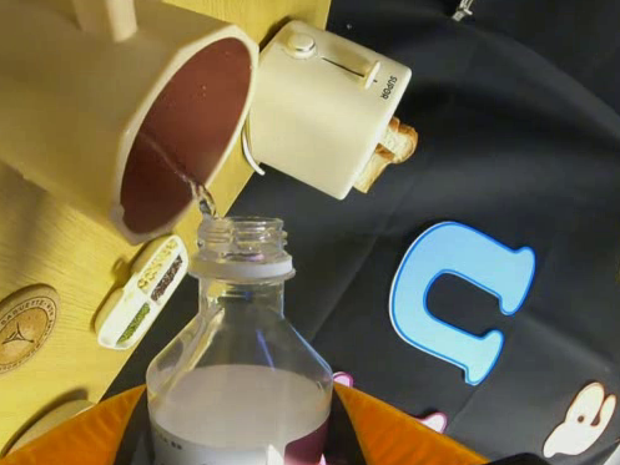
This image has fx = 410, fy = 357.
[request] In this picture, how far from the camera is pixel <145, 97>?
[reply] It's 0.079 m away.
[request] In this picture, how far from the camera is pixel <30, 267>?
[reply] It's 0.214 m away.
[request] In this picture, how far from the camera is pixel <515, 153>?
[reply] It's 0.882 m away.
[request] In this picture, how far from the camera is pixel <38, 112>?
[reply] It's 0.085 m away.
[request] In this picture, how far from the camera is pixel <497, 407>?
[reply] It's 0.724 m away.
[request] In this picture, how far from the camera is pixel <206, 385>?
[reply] It's 0.105 m away.
